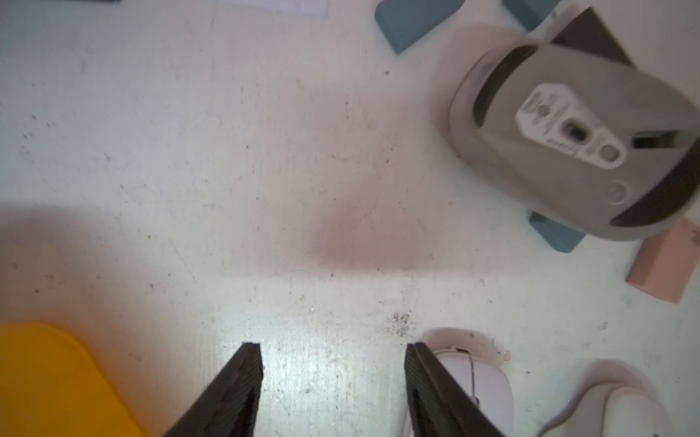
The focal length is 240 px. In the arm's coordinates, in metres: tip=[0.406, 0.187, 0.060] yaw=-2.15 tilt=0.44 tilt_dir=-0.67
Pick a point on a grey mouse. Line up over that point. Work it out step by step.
Grey mouse: pixel (567, 124)
Where the gripper would land: (336, 305)
Gap right in the image ≈ 0.107 m
Gap up in the image ≈ 0.092 m
Image right, in the arm's axes = (cos(yaw), sin(yaw)) = (cos(-2.15), sin(-2.15)) = (-0.547, -0.837)
Image up, in the arm's axes = (-sin(yaw), cos(yaw)) = (0.837, -0.547)
Move = gap right × image right + gap up × image up = 0.107 × (-0.547, -0.837) + 0.092 × (0.837, -0.547) = (0.018, -0.140) m
Goal = tip + move = (0.406, 0.187) + (0.018, -0.140) = (0.424, 0.047) m
Length of the move = √(0.018² + (-0.140)²) = 0.141 m
Lined up already (within 0.02 m)? 0.141 ≥ 0.02, so no
